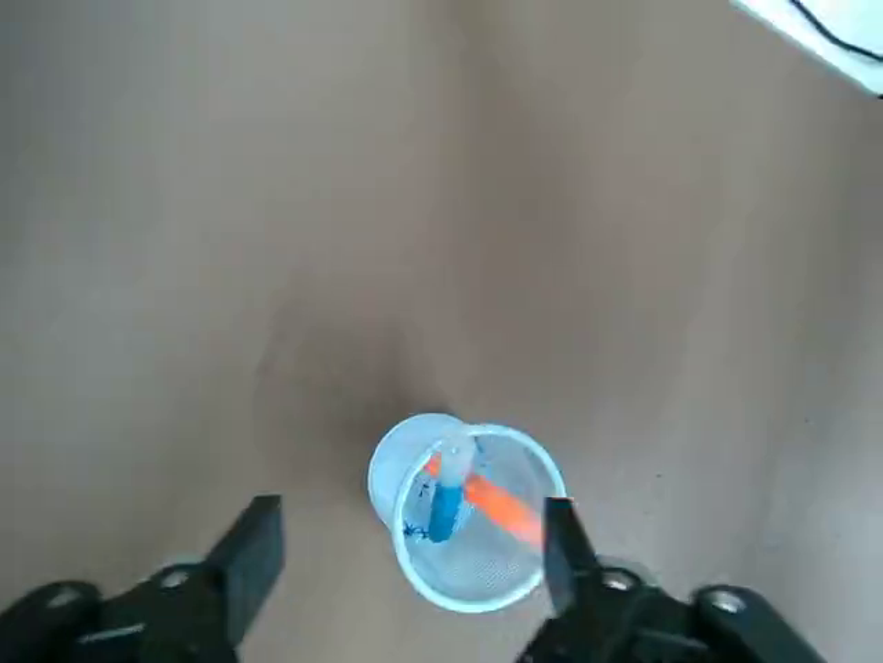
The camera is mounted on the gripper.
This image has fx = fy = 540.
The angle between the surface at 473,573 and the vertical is 14 degrees.
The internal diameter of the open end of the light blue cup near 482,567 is 0.08 m.
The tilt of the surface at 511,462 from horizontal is 63 degrees.
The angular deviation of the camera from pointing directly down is 17 degrees.
